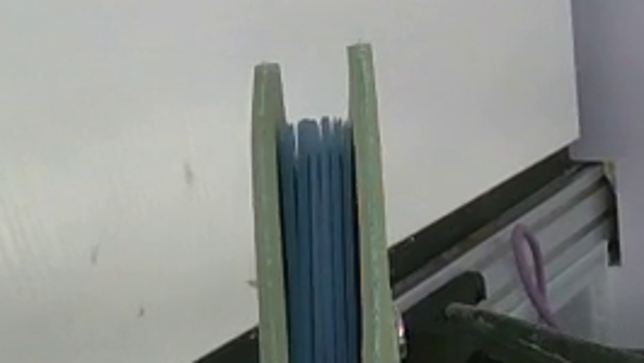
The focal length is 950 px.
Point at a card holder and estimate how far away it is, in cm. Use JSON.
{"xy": [320, 325], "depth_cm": 11.3}
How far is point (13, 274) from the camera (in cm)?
37.5
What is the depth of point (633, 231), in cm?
78.5
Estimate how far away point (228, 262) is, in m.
0.47
